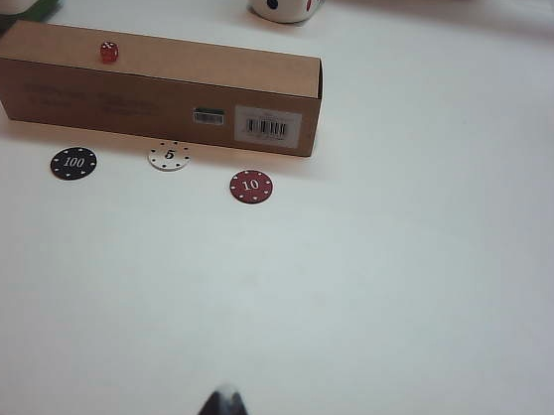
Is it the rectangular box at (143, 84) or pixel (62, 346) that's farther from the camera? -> The rectangular box at (143, 84) is deeper.
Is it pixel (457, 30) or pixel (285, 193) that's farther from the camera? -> Pixel (457, 30) is deeper.
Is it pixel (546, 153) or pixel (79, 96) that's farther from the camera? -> Pixel (546, 153) is deeper.
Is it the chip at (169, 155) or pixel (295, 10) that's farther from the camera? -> Pixel (295, 10) is deeper.
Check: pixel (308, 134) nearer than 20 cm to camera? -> No.
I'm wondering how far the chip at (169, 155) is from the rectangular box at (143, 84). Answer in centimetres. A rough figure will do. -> That's roughly 7 cm.
